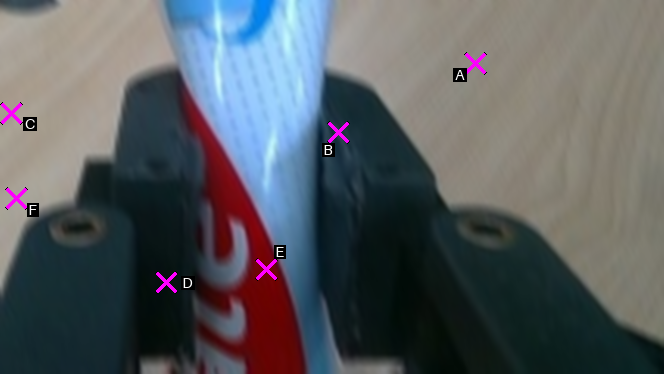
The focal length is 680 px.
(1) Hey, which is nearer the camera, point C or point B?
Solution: It's point B.
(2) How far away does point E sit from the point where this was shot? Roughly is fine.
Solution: That's 3 inches.
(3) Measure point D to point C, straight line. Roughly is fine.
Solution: Close to 11 inches.
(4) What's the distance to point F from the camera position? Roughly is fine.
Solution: The depth is 11 inches.
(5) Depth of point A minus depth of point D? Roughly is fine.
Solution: Depth difference is 12 inches.
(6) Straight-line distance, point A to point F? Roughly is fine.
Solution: It comes to 10 inches.
